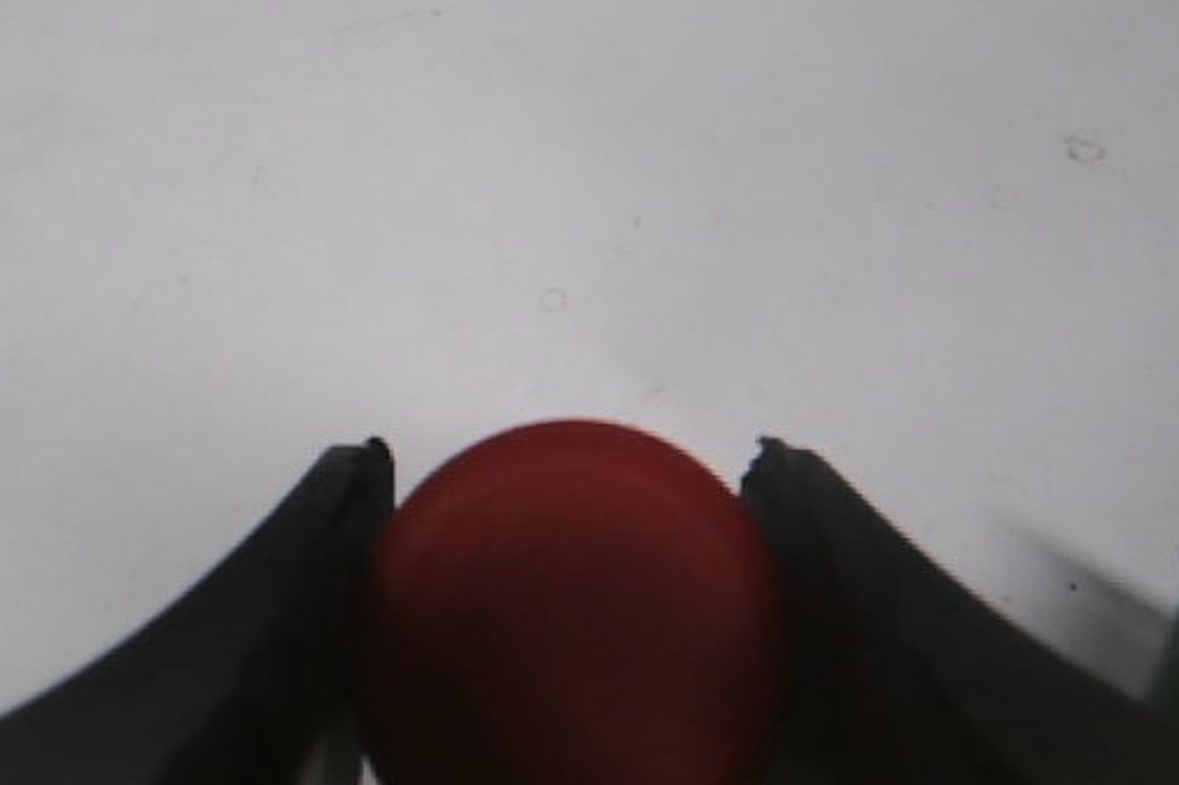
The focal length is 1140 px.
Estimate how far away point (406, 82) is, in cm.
26.0
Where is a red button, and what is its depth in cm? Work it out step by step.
Position in the image: (574, 665)
Endpoints: (364, 647), (784, 647)
Span in pixels = 784 - 364 = 420 px
Physical span ≈ 3.8 cm
Distance = focal length * physical span / span in pixels = 1140 * 3.8 / 420 = 10.3 cm
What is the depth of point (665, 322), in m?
0.25
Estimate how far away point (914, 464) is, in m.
0.24
